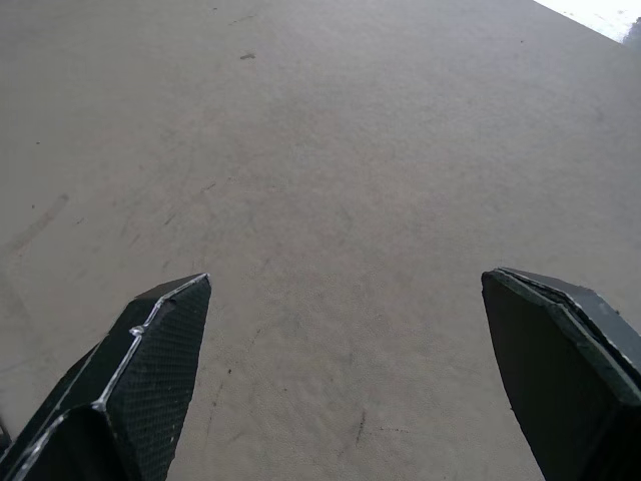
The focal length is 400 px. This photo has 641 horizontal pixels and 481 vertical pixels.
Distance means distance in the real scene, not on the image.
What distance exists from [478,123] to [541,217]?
58 millimetres

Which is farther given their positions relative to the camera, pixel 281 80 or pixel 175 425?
pixel 281 80

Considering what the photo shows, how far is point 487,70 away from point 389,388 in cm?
17.7

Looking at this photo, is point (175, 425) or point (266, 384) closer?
point (175, 425)

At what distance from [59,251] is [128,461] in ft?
0.43

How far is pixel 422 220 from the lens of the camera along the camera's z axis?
0.548 ft

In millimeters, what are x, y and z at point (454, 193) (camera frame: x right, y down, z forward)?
(63, -23, 173)

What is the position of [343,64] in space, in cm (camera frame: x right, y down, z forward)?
(1.7, -10.0, 21.4)

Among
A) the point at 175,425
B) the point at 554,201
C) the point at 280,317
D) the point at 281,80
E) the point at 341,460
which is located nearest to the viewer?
the point at 175,425

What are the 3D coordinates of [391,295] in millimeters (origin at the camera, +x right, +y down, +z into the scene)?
(31, 19, 151)

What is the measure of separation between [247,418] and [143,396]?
0.07 m

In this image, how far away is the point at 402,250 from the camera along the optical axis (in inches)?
6.32

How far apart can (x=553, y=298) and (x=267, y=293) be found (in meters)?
0.10

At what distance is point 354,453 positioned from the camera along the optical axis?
0.411 feet

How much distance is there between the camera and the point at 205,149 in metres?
0.19

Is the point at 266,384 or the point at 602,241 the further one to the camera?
the point at 602,241

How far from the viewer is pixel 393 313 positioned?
14.8 cm

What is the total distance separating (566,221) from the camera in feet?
0.54

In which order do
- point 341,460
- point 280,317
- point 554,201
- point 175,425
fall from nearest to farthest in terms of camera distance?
1. point 175,425
2. point 341,460
3. point 280,317
4. point 554,201

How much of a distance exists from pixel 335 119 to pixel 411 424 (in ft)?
0.46

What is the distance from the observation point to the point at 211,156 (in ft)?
0.61

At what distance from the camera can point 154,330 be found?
0.07 meters

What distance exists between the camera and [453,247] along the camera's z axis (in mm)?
161
